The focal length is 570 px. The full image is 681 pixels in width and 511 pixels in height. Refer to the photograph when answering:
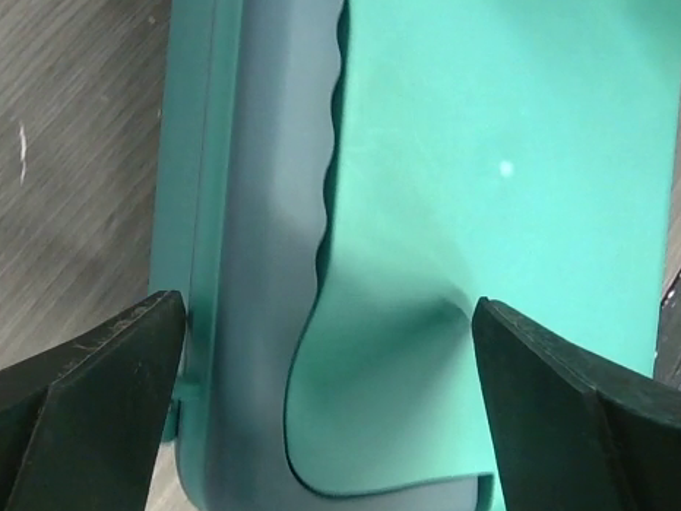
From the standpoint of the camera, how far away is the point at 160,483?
0.279 m

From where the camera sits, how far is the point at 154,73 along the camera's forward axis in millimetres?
263

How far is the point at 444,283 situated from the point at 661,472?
87 mm

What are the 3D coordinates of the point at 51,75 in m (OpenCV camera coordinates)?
(-0.126, -0.079, 0.245)

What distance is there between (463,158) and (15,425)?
11.8 centimetres

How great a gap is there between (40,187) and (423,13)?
0.187 m

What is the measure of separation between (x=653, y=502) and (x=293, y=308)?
82 mm

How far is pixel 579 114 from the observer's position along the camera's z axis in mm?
167

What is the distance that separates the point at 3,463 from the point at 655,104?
19.4cm

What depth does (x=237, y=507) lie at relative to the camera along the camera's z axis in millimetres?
132

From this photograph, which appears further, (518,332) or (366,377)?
(366,377)

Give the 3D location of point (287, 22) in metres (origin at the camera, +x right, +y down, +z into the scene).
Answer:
(-0.012, -0.053, 0.128)

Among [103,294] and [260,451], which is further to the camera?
[103,294]

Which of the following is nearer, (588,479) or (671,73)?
(588,479)

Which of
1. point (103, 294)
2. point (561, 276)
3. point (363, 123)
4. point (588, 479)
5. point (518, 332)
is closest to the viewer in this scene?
point (588, 479)

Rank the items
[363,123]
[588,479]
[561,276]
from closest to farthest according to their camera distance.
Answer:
[588,479] < [363,123] < [561,276]

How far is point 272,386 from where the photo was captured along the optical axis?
5.18 inches

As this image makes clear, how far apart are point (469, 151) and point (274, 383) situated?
78 millimetres

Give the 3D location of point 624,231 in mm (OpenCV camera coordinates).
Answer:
(89, -8, 178)

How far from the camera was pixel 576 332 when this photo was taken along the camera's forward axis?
17.2 centimetres

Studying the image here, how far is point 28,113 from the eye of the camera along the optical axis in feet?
0.795

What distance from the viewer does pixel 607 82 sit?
0.561 ft

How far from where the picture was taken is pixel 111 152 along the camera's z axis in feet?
0.845
